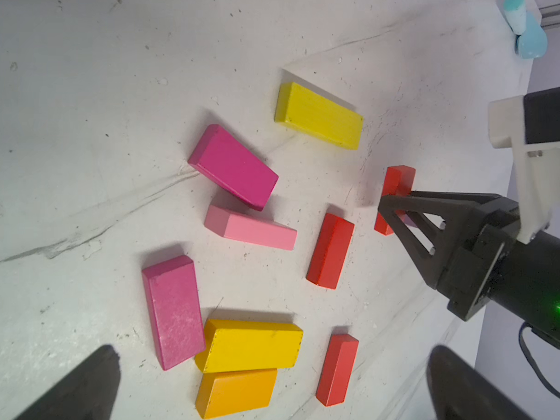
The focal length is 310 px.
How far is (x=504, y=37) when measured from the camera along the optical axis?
49.0cm

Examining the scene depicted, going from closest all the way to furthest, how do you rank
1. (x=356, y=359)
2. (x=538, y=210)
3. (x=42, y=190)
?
(x=42, y=190)
(x=538, y=210)
(x=356, y=359)

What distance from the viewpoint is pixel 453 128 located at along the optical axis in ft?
1.404

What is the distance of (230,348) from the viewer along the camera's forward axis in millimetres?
228

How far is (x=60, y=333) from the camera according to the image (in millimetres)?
172

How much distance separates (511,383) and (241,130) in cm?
76.6

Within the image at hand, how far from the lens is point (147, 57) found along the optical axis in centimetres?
17.1

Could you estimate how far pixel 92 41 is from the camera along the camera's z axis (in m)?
0.154

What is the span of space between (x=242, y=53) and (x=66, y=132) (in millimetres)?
117

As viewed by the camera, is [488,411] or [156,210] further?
[156,210]

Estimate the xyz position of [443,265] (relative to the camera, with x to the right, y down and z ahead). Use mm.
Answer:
(119, 37, 230)

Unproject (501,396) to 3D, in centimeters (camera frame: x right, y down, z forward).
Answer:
(5.2, 4.0, 7.6)

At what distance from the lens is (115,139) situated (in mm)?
169

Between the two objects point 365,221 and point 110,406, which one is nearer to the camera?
point 110,406

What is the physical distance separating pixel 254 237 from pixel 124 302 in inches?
3.39

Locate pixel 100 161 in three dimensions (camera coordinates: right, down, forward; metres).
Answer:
(-0.098, -0.025, 0.167)

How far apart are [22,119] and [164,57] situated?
0.077 m

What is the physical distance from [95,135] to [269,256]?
149 mm

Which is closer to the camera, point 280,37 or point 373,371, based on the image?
point 280,37

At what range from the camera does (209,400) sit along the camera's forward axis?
224 mm

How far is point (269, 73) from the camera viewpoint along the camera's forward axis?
0.735ft

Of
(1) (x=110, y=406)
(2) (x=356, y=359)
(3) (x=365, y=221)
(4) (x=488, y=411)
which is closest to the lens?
(4) (x=488, y=411)

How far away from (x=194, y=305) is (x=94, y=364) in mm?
118
